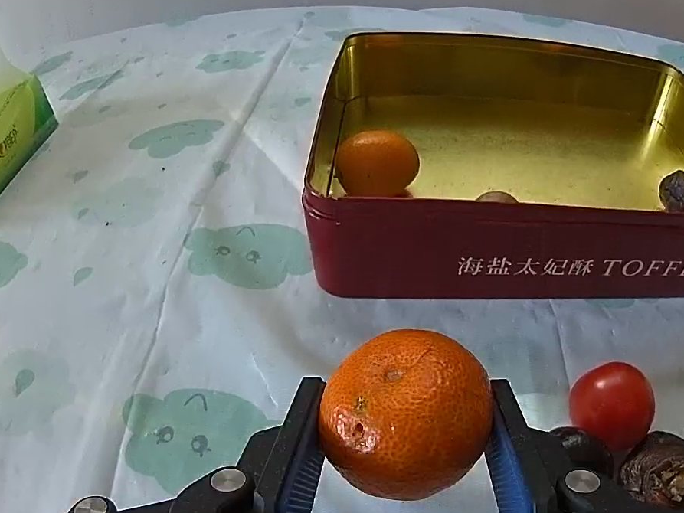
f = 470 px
Could you tell me how far apart the tabletop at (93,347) and the red tomato at (612,406) really are?
=> That's roughly 20.7 centimeters.
Check whether the width of the mandarin is under 7 centimeters.
=> Yes
need distance the red toffee tin at (545,263) to the mandarin at (404,412)
=> Around 10.8 centimeters, point to point.
